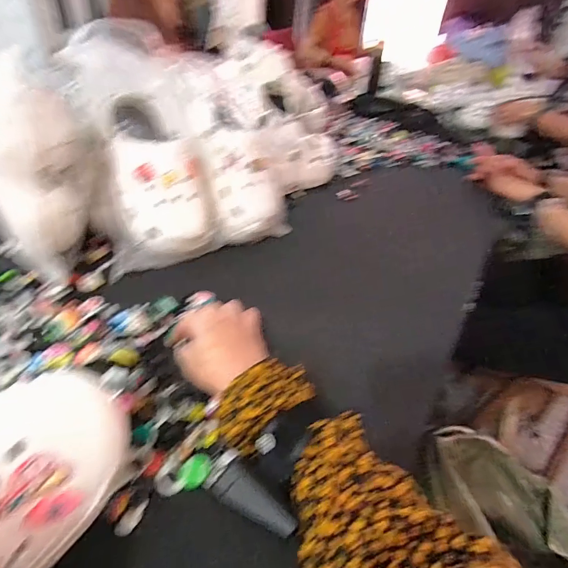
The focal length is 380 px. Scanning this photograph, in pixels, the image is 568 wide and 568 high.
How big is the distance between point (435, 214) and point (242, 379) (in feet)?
3.305

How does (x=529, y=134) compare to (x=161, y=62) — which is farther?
(x=529, y=134)

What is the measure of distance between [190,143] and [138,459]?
0.411 metres

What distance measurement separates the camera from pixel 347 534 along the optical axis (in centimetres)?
25.0

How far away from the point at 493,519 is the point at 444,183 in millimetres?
868

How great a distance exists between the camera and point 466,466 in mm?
944

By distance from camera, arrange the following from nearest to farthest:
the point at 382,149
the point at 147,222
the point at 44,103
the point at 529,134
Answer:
the point at 44,103, the point at 147,222, the point at 382,149, the point at 529,134

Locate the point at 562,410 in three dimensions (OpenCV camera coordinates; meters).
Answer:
(0.876, 0.397, 1.179)

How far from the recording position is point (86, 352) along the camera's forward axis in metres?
0.409

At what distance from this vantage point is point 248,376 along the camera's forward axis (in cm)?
32.1

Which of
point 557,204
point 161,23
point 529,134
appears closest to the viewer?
point 557,204

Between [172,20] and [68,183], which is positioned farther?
[172,20]

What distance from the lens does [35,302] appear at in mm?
455

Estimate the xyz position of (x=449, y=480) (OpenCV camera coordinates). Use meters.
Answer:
(0.349, 0.414, 0.790)

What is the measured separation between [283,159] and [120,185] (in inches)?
12.83

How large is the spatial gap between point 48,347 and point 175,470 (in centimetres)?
21.3

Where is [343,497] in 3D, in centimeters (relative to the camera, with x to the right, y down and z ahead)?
(4.2, 14.9, 26.3)

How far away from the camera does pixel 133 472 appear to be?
1.034 ft

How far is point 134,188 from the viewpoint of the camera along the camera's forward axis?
1.663 ft

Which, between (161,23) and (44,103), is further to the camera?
(161,23)

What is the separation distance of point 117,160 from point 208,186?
0.128 meters

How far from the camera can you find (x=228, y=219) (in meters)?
0.570

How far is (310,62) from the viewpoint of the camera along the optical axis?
7.588 feet
